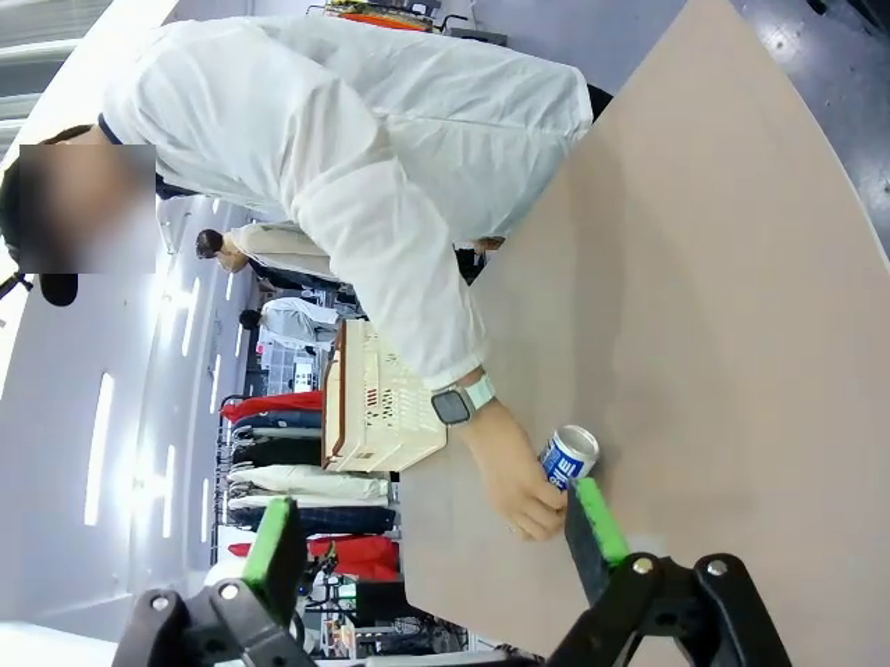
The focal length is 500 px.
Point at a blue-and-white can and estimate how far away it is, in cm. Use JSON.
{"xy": [570, 455], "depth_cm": 47.0}
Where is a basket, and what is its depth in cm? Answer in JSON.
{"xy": [384, 427], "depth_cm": 91.2}
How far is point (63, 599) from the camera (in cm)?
216.2
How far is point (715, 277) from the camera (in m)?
0.357
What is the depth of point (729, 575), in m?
0.092
